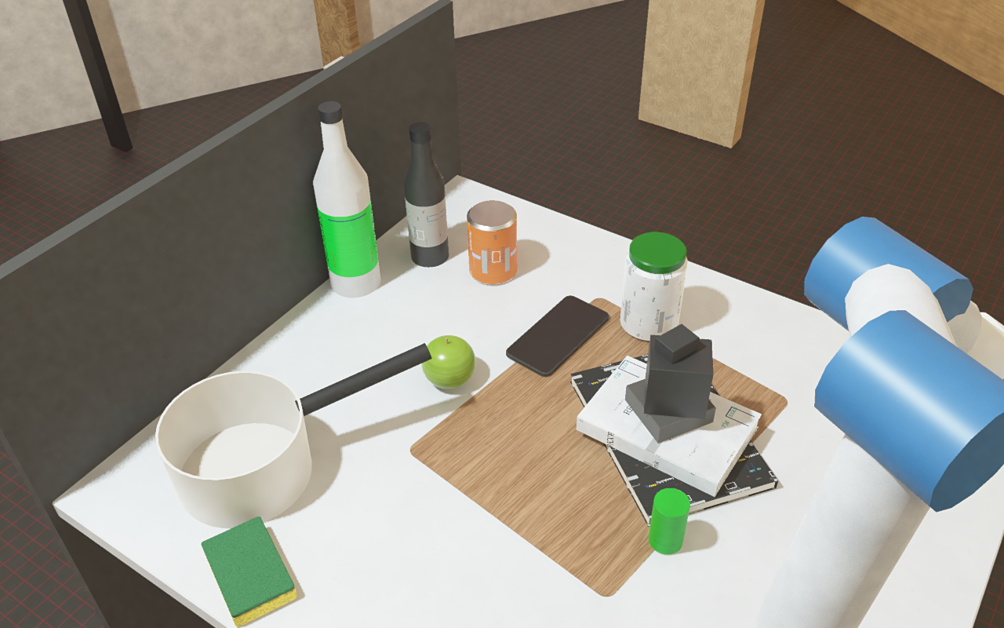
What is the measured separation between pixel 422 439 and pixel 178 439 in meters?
0.300

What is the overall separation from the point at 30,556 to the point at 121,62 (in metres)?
2.068

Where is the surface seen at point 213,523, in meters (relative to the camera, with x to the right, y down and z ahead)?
(-0.340, 0.246, 1.127)

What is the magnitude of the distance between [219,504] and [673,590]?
523 mm

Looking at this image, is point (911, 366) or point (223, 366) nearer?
point (911, 366)

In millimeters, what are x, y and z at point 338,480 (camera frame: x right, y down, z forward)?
(-202, 206, 1181)

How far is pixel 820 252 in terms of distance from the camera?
72.5cm

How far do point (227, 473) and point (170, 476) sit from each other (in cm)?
9.3

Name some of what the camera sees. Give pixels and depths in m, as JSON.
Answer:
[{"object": "phone", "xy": [557, 335], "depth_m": 1.355}, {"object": "box", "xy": [678, 382], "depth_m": 1.118}]

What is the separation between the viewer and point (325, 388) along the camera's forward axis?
3.799 ft

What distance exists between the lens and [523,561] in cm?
109.1

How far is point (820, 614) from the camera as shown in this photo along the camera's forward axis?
24.75 inches

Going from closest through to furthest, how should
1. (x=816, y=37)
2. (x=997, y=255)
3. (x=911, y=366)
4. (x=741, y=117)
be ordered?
(x=911, y=366) → (x=997, y=255) → (x=741, y=117) → (x=816, y=37)

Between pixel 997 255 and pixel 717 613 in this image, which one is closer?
pixel 717 613

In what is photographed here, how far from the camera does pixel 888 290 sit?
2.135ft

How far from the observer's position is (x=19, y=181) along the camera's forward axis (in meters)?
3.368

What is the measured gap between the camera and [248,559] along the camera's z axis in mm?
1069

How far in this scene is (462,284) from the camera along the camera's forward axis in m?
1.456
